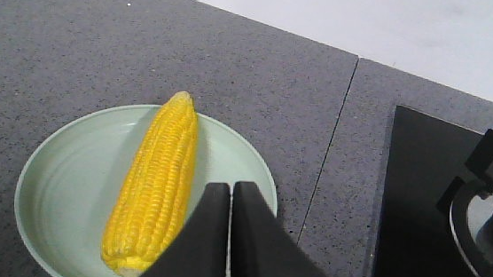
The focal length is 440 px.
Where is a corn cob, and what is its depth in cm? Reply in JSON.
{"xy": [145, 221], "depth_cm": 28.6}
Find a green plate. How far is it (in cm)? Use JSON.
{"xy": [70, 180], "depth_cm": 35.0}
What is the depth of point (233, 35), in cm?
61.3
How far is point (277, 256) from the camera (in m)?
0.081
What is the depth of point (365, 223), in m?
0.387
